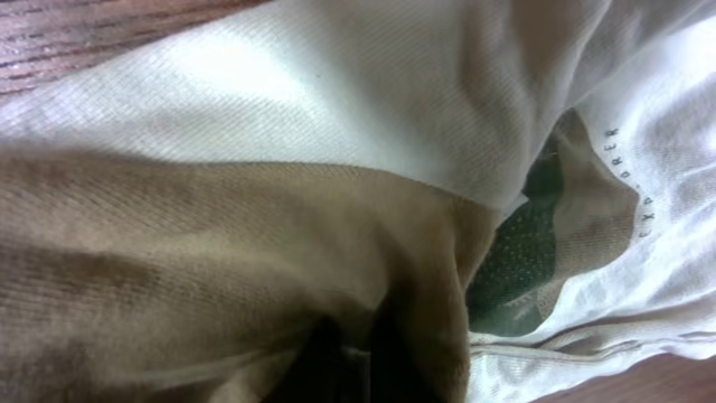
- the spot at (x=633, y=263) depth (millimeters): 120
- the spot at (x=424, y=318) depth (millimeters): 83
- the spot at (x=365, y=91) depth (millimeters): 68
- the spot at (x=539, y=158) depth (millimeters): 96
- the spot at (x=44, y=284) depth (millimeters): 62
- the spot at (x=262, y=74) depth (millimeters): 62
